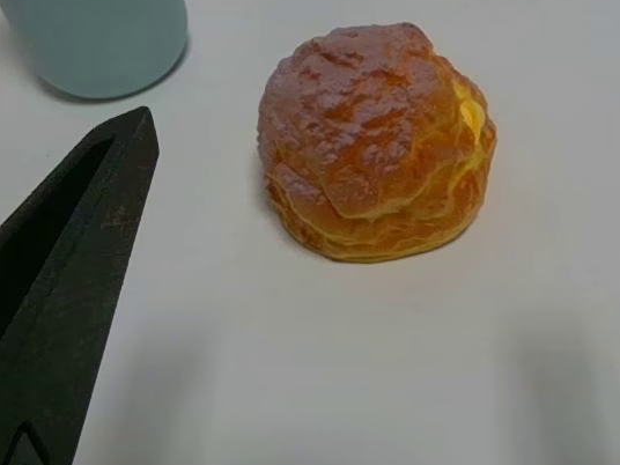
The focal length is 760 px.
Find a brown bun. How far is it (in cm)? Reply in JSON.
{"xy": [375, 140], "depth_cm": 20.6}
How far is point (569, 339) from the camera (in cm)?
21.1
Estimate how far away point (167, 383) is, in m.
0.209
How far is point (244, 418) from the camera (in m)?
0.200
